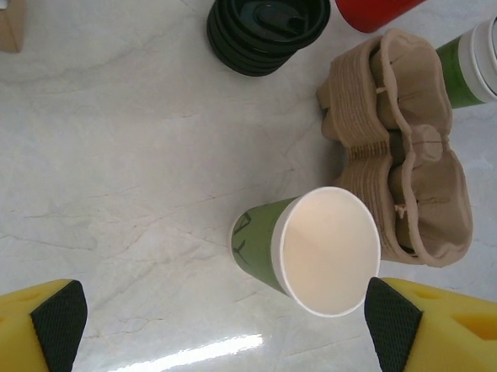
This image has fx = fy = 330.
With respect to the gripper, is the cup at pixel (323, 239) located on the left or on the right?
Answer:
right
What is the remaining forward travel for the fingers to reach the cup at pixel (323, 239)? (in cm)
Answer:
about 13.6 cm
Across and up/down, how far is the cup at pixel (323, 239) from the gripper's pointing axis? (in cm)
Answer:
7.7 cm to the right, 8.5 cm down
